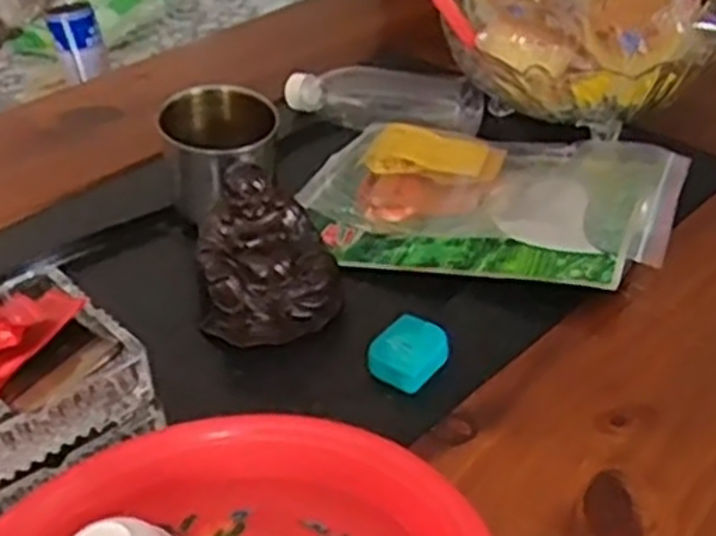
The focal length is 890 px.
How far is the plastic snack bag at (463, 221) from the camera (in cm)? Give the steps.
Edge pixels: (298, 193), (672, 226)
Physical span ~ 27.8 cm
Span in pixels = sqrt((672 - 298)**2 + (226 - 193)**2) = 375 px
Distance = focal length * physical span / span in pixels = 890 * 27.8 / 375 = 66.0 cm
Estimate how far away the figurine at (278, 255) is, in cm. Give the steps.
Edge pixels: (250, 163), (250, 348)
Physical span ~ 12.1 cm
Span in pixels = 348 - 163 = 185 px
Distance = focal length * physical span / span in pixels = 890 * 12.1 / 185 = 58.2 cm
